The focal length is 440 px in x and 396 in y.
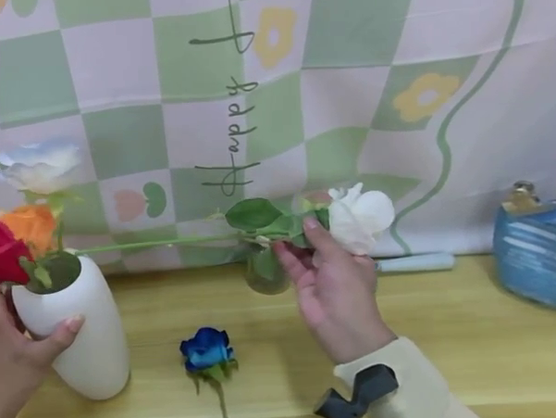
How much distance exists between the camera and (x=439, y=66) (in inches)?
20.93

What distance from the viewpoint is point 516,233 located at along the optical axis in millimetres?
676

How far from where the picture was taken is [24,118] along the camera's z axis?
0.405 meters

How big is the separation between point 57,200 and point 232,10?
236 millimetres

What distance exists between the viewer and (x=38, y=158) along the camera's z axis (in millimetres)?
325

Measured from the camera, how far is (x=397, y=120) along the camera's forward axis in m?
0.574

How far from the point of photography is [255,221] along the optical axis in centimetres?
44.7

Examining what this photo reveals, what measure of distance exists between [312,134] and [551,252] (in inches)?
13.17

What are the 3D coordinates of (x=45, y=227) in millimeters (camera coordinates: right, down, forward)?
(-201, 15, 356)

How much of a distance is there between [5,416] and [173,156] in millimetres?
340

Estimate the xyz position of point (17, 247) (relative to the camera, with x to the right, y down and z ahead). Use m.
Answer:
(-0.191, 0.030, 0.295)

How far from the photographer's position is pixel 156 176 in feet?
1.670

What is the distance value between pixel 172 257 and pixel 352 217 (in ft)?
1.018

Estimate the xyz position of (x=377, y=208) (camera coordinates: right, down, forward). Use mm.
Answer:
(86, 1, 464)

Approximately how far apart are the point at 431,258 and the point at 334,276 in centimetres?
33.5

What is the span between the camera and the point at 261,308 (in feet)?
2.124

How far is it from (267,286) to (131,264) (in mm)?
204

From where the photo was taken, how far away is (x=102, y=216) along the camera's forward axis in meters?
0.513
